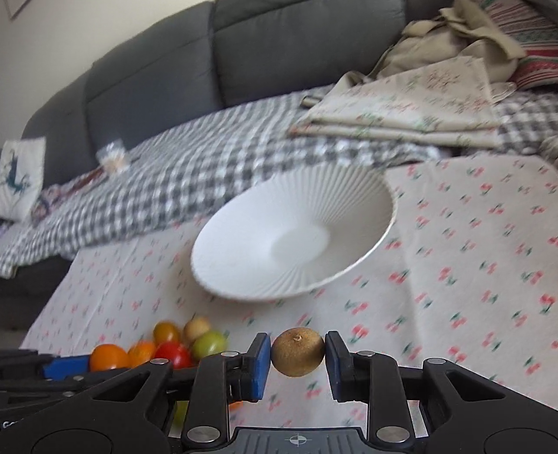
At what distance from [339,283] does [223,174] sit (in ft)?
0.910

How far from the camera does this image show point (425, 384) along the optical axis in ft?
0.254

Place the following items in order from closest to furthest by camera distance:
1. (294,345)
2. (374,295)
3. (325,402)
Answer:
(294,345) → (325,402) → (374,295)

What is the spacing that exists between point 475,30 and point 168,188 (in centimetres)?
63.9

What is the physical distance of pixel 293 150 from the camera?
464 millimetres

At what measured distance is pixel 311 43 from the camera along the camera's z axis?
0.775 meters

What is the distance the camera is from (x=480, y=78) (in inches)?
16.25

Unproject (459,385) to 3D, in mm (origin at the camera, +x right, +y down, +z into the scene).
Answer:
(48, 42, 69)

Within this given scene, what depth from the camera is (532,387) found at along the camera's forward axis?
0.457ft

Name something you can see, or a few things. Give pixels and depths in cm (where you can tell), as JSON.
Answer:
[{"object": "orange tomato", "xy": [109, 356], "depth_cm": 19.8}, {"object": "small brown fruit", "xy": [297, 351], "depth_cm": 12.1}, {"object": "grey sofa", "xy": [255, 40], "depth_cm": 83.5}, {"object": "red tomato", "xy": [174, 355]}, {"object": "white ribbed plate", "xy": [294, 240], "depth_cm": 36.0}]

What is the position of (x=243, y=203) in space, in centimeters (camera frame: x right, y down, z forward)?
(-4.5, -3.0, 40.7)

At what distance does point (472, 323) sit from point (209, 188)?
1.317 feet

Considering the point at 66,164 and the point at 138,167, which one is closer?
the point at 138,167

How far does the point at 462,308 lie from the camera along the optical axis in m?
0.214

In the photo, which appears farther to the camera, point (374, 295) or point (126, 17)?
point (126, 17)

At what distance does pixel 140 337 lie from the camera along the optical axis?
32.3 centimetres

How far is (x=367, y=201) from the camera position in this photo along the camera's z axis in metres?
0.325

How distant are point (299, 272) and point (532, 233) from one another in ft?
0.745
